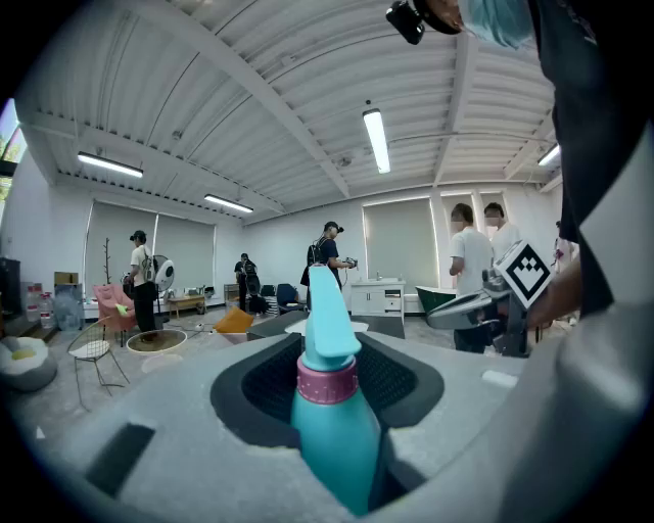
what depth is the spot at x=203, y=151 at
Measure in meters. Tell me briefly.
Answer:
Maybe 1.74 meters.
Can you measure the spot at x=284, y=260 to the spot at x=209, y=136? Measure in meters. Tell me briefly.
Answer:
Around 3.37 meters, point to point.
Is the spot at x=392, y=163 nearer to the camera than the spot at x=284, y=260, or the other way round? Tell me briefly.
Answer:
The spot at x=392, y=163.
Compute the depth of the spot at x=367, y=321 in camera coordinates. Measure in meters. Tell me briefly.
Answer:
It's about 0.91 meters away.
